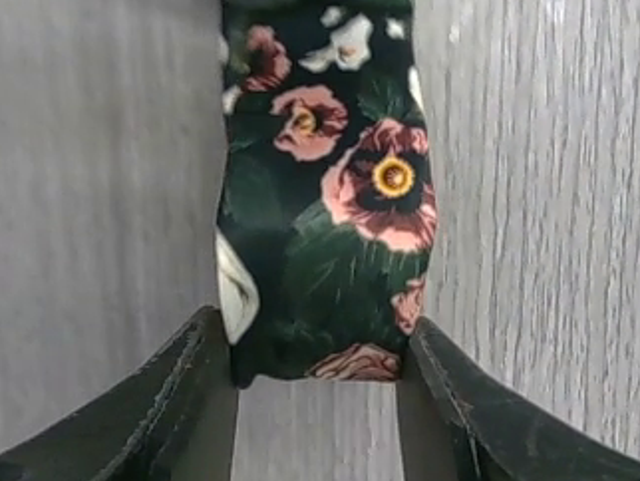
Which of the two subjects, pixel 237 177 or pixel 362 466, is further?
pixel 362 466

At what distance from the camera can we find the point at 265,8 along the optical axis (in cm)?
14.4

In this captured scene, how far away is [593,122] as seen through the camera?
17.3cm

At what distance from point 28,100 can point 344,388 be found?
0.317 ft

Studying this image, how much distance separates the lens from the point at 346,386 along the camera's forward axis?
18.5 centimetres

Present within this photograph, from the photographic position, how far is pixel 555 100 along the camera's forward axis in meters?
0.17

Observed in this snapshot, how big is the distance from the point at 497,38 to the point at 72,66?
3.63 inches

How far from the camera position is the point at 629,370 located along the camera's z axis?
0.608 feet

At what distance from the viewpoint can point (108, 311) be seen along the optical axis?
0.18 metres

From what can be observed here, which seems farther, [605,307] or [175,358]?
[605,307]

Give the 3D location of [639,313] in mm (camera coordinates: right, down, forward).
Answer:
(75, 17, 182)

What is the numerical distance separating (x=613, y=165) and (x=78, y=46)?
12.1cm

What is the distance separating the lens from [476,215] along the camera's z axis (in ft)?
0.58

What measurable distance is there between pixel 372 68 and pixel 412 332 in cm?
4.7

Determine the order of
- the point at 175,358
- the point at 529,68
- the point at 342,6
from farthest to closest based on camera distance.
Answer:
the point at 529,68
the point at 342,6
the point at 175,358

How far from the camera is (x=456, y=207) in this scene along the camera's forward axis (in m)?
0.18

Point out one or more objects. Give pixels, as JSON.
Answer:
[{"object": "tie", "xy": [342, 185]}]

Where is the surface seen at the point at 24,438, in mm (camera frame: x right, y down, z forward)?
(-70, 47, 187)
